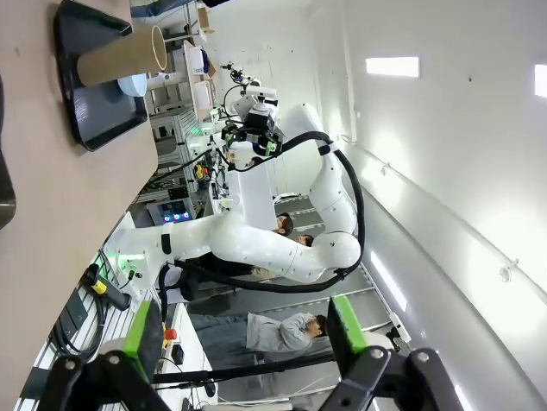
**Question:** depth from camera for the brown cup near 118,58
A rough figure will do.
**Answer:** About 45 centimetres.

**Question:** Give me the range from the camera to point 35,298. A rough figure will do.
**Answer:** Its depth is about 30 centimetres.

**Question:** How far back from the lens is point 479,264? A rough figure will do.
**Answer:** It's about 232 centimetres away.

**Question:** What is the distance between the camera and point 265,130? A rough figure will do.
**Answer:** Roughly 80 centimetres from the viewpoint.

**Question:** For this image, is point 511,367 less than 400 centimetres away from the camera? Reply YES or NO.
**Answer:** YES

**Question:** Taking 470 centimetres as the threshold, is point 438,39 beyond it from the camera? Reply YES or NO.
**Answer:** NO

